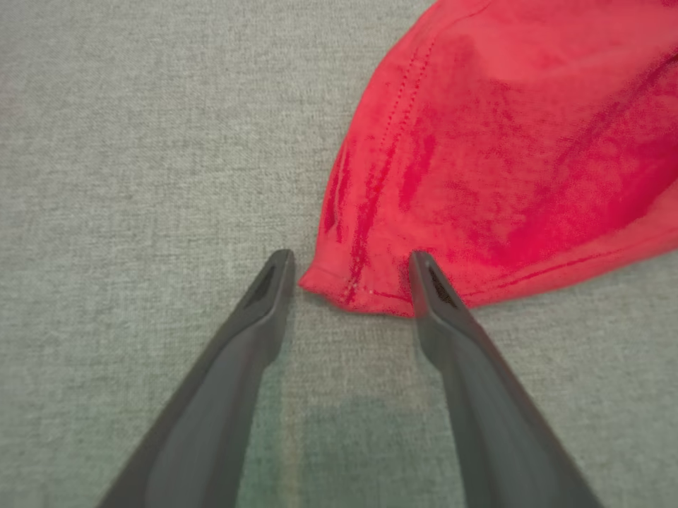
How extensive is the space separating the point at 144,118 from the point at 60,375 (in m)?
0.09

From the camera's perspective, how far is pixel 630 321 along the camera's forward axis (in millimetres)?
102

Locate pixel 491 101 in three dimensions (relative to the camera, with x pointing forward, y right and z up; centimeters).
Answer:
(10.9, 4.9, 5.0)

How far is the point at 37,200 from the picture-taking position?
0.11 m

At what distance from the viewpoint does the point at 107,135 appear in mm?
118

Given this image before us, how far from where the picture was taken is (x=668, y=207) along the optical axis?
0.363 ft

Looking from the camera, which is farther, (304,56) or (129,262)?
(304,56)

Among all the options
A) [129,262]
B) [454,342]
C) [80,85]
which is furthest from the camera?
[80,85]

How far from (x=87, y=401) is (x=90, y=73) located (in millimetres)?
120

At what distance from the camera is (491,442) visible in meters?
0.06

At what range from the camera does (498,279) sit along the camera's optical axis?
0.10 meters

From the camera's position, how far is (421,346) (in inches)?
3.89

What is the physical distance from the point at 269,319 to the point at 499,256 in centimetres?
7.3

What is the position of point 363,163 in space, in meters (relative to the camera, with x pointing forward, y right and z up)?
(0.112, 0.008, 0.030)

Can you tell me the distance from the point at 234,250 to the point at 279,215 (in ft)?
0.06

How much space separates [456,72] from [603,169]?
6.0cm

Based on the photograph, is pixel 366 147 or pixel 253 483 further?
pixel 366 147

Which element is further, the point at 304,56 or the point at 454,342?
the point at 304,56

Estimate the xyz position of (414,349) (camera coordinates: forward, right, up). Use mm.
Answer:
(99, 22, -27)

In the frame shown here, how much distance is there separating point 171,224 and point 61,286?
0.120ft

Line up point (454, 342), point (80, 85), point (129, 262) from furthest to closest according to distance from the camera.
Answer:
point (80, 85)
point (129, 262)
point (454, 342)

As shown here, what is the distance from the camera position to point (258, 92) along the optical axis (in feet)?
0.41

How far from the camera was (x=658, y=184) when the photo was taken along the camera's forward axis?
0.11m
